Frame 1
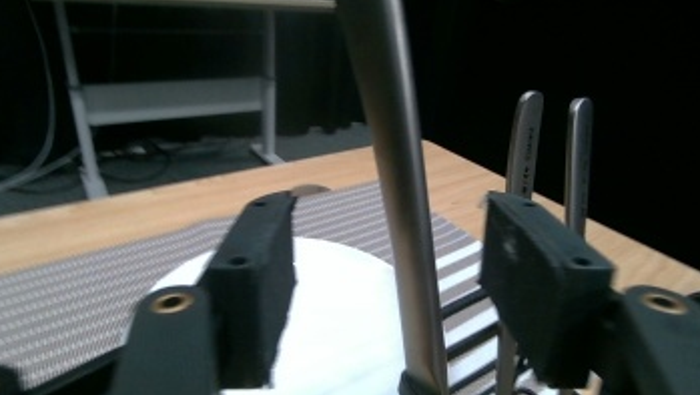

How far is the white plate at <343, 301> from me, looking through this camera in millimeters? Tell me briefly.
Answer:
The white plate at <343, 301> sits about 323 mm away.
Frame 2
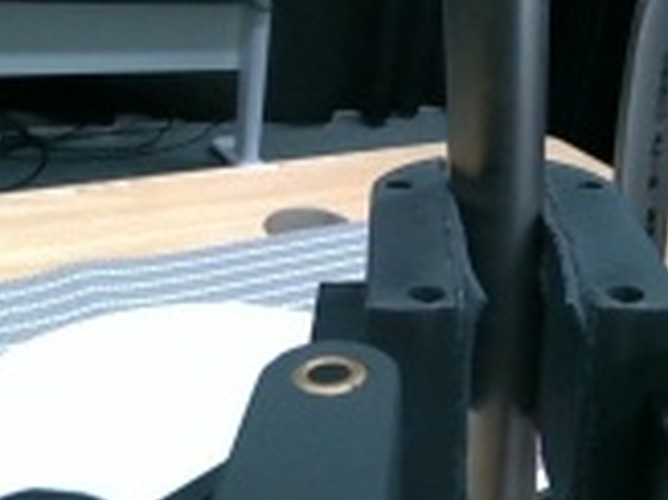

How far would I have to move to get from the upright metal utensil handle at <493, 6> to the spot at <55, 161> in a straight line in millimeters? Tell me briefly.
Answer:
Somewhere around 1982 mm.
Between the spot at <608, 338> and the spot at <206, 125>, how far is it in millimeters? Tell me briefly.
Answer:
approx 2210 mm
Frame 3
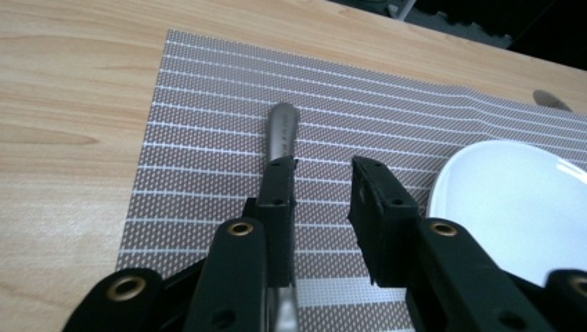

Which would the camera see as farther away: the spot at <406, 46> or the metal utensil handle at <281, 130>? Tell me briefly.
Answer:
The spot at <406, 46>.
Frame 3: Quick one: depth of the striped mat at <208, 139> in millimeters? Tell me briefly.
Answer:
That's 153 mm.
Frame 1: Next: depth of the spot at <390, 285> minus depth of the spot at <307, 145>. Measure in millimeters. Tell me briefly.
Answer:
Something like -1872 mm.
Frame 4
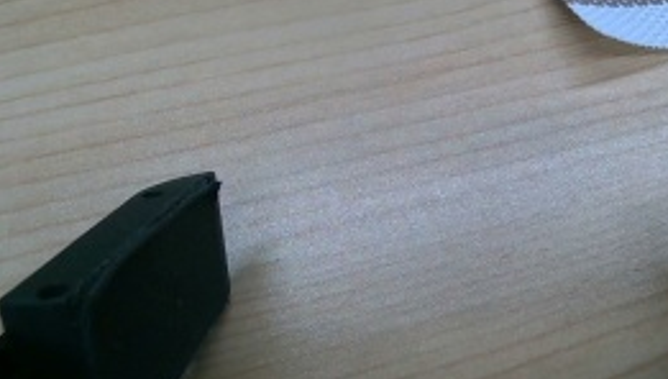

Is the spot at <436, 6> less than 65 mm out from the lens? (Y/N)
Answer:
N
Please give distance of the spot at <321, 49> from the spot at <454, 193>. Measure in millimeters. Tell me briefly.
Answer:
Estimated: 45 mm.
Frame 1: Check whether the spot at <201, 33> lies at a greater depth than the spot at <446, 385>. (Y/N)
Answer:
Y
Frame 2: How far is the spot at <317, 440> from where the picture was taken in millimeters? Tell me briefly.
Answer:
Around 64 mm.
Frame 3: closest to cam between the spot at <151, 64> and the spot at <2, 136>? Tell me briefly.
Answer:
The spot at <2, 136> is closer to the camera.
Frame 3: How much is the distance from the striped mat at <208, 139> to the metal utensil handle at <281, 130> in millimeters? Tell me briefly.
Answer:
The distance is about 38 mm.
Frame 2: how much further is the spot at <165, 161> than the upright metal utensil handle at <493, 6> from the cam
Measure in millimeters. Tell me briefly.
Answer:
About 1948 mm further away.
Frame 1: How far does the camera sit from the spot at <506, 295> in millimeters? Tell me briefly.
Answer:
Somewhere near 89 mm.
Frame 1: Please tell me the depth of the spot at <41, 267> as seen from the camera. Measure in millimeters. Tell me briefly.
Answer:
329 mm.
